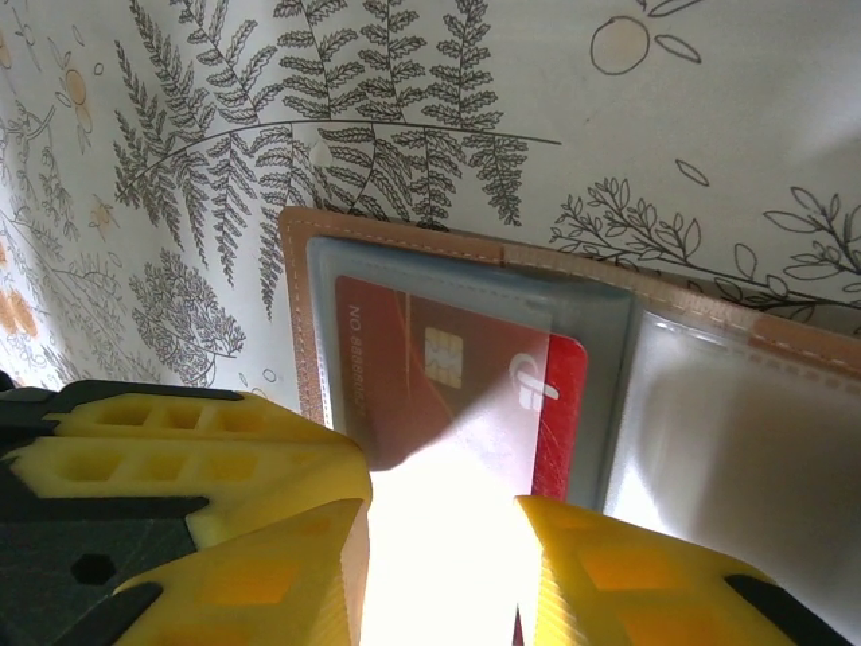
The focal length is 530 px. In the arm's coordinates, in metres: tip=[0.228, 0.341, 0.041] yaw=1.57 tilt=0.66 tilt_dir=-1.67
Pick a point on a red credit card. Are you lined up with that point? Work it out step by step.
Red credit card: pixel (444, 370)
Spot straight below the gripper: (481, 483)
Error right in the image ≈ -0.008 m
Error up in the image ≈ 0.022 m
Image right, in the arm's axes = (cos(yaw), sin(yaw)) = (cos(1.57), sin(1.57)) = (0.001, 1.000)
Image up, in the arm's axes = (-sin(yaw), cos(yaw)) = (-1.000, 0.001)
Move = error right * image right + error up * image up = -0.008 * (0.001, 1.000) + 0.022 * (-1.000, 0.001) = (-0.022, -0.008) m
Target = tip + move = (0.228, 0.341) + (-0.022, -0.008) = (0.206, 0.333) m
Length of the move = sqrt((-0.022)^2 + (-0.008)^2) = 0.023 m
Lined up (within 0.02 m)? 0.023 >= 0.02, so no
